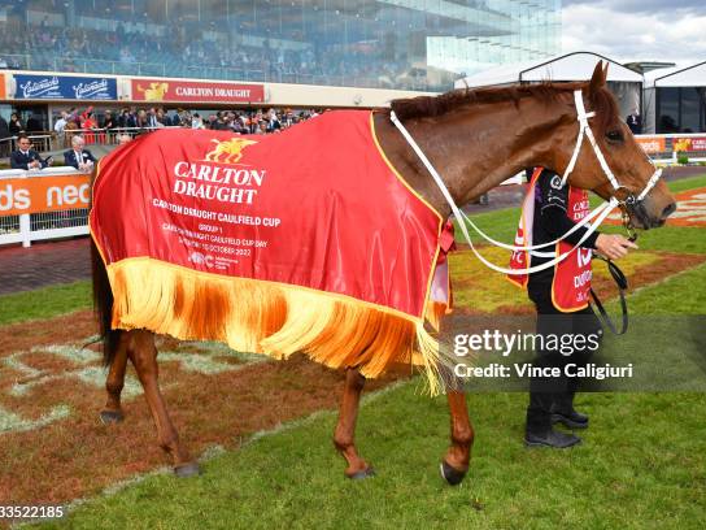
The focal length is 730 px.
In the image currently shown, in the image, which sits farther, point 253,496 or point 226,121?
point 226,121

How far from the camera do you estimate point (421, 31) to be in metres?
45.5

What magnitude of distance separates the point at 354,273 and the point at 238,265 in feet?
2.56

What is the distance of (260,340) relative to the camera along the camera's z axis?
405 cm

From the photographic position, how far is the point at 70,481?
410 centimetres

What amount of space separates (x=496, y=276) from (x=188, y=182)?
20.1ft

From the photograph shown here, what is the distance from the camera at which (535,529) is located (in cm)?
350

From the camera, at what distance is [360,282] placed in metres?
3.66

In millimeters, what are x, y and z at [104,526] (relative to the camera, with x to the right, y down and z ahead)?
(-1224, 1288, 3624)

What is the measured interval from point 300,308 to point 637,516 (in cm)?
198

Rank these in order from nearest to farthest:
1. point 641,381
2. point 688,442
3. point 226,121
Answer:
point 688,442
point 641,381
point 226,121

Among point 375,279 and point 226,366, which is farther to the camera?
point 226,366

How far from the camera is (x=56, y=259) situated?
38.4 feet

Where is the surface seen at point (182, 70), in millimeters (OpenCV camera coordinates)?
(-7470, -8496, 32152)

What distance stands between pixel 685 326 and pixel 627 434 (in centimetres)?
263

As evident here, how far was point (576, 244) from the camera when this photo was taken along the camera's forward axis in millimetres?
4078

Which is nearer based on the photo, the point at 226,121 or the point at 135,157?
the point at 135,157

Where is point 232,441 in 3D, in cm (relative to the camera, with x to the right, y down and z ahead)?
(-76, 112, 466)

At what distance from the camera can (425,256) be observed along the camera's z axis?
3.57m

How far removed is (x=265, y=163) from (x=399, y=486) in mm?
1917

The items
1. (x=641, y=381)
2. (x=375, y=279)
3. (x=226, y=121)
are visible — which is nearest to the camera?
(x=375, y=279)

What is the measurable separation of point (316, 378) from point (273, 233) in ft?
7.01

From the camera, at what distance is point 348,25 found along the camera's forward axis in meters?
41.2
